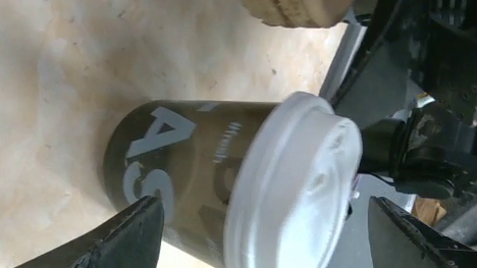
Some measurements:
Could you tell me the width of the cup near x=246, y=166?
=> Approximately 7.7 cm.
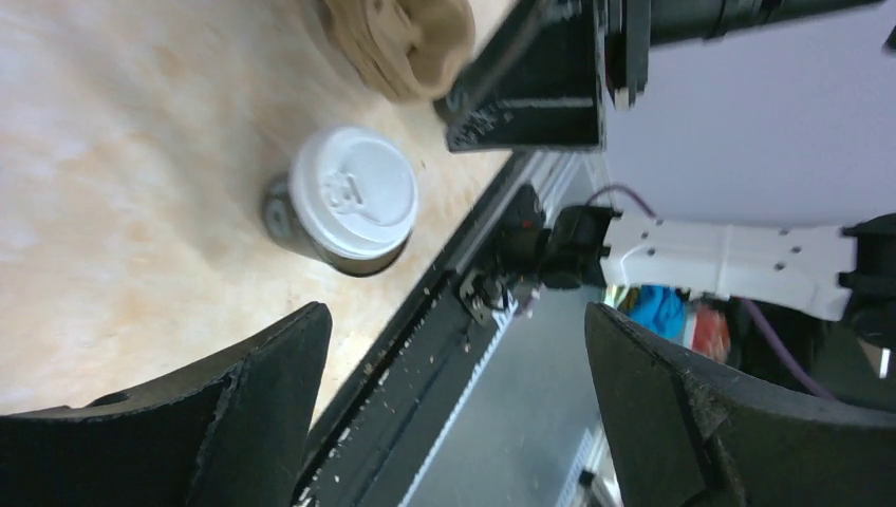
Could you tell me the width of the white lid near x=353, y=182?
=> Approximately 8.3 cm.
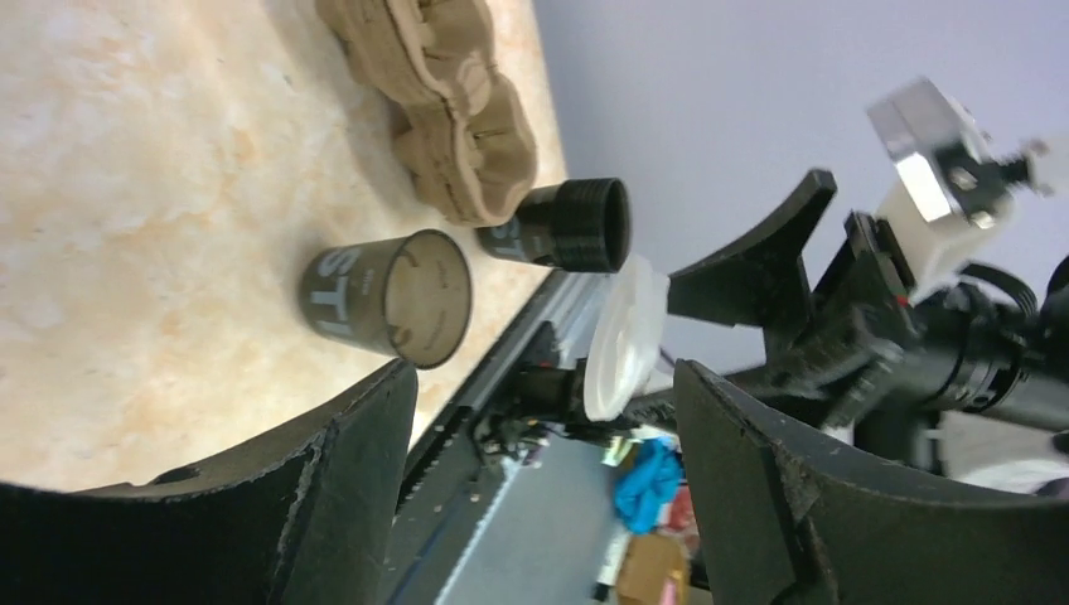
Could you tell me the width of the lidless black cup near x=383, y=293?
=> Approximately 7.2 cm.
